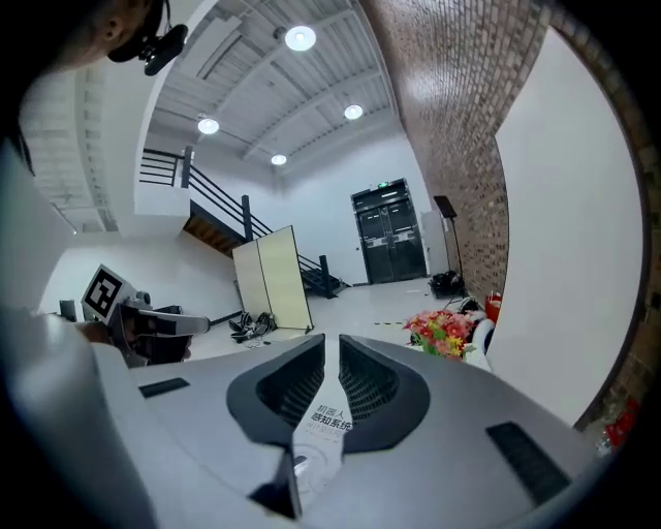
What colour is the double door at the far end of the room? Black
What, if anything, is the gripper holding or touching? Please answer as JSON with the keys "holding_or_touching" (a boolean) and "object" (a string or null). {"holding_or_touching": true, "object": "flat white card or strip with dark printed characters"}
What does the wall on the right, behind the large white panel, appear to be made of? Brick
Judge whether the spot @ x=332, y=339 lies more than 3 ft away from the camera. Yes
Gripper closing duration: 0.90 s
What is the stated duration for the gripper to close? 0.90 s
